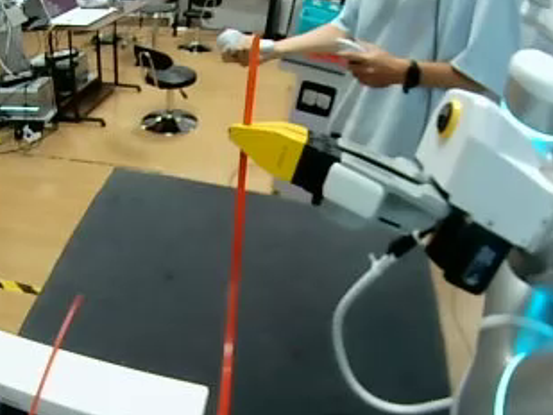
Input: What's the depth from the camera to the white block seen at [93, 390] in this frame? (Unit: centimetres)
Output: 31.8 cm
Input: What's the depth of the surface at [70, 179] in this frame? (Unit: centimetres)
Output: 188.5 cm
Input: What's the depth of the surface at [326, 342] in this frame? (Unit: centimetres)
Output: 55.4 cm
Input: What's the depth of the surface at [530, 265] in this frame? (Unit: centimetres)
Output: 22.2 cm
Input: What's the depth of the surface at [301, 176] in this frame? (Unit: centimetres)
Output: 21.5 cm
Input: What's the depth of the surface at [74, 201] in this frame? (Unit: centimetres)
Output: 175.9 cm
